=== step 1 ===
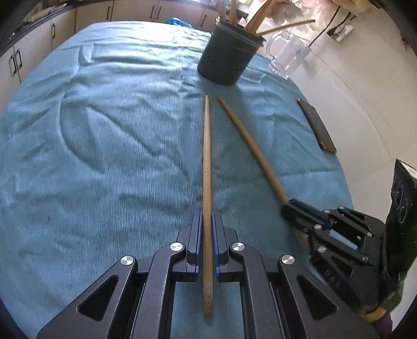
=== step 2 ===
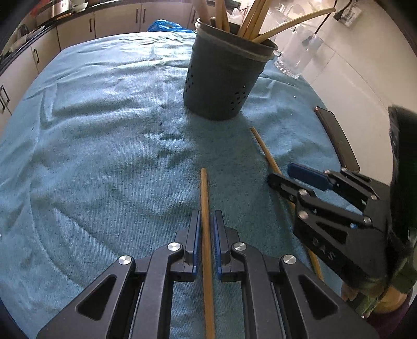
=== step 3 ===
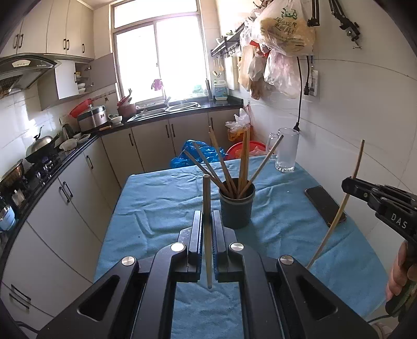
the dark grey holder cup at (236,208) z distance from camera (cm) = 33.4
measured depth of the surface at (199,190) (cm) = 51.5
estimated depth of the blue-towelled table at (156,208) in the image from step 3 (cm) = 45.7
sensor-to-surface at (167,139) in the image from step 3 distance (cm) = 147.3
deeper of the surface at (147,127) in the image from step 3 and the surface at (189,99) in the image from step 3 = surface at (189,99) in the image from step 3
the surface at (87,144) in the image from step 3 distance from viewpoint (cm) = 106.9
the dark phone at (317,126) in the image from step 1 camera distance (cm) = 31.3
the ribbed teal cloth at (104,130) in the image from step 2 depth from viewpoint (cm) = 13.8
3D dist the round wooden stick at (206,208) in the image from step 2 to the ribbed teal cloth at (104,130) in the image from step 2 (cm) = 13.0
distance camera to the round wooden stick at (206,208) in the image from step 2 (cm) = 13.1
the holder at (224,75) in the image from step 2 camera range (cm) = 12.3
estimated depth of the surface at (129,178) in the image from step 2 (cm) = 12.7
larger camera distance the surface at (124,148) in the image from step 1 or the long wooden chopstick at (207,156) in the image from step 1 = long wooden chopstick at (207,156) in the image from step 1
